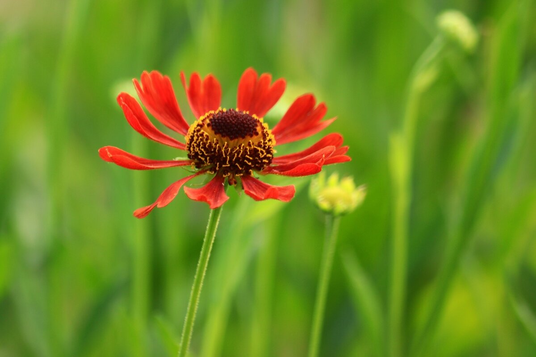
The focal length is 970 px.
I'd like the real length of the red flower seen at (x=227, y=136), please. 53 millimetres
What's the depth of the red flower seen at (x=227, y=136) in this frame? 208 millimetres
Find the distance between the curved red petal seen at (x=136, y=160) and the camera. 201 millimetres
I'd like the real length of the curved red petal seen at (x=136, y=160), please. 18 millimetres
